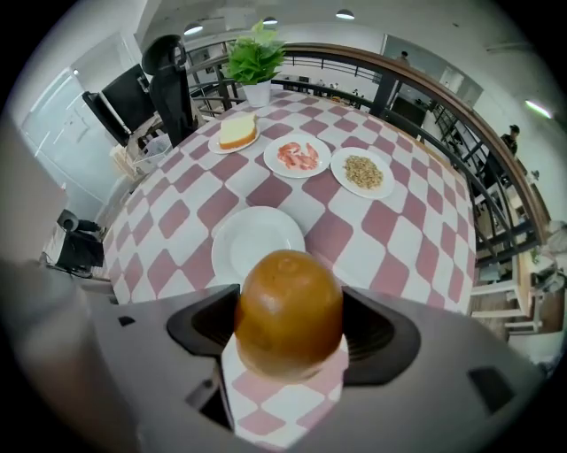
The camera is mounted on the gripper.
pixel 352,160 distance to camera (cm): 28
glossy brown bun position in the image: 288,310
pixel 345,105 to pixel 233,197 depth separation (cm): 16
